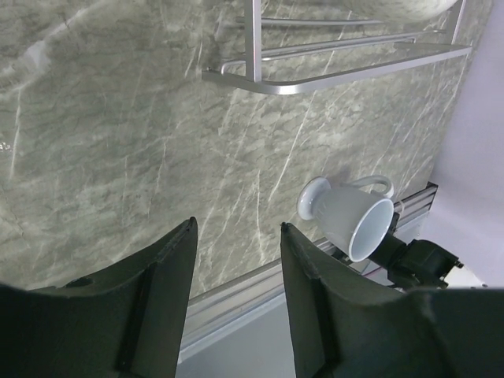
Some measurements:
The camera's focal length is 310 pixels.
<question>In the camera view, which horizontal direction from the handle is the gripper in?</question>
<answer>left</answer>
<question>Quick question: if the gripper goes left, does it move away from the cup? (yes/no)</question>
<answer>yes</answer>
